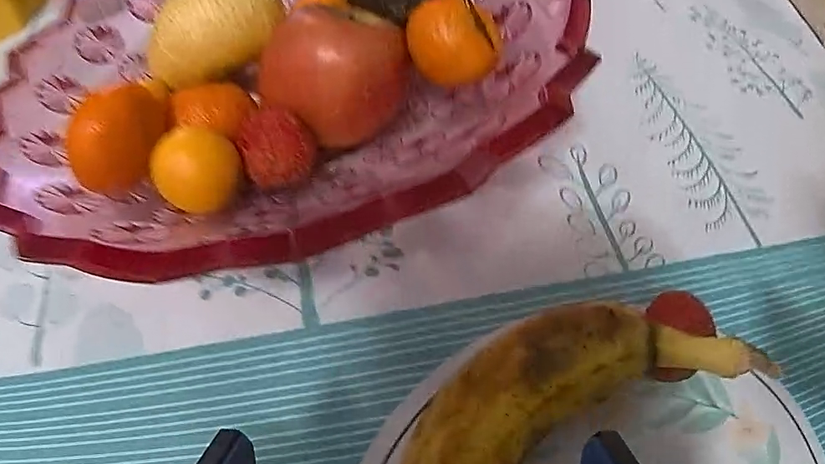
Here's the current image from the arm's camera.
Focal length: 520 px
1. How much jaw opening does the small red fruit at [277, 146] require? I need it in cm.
2.8 cm
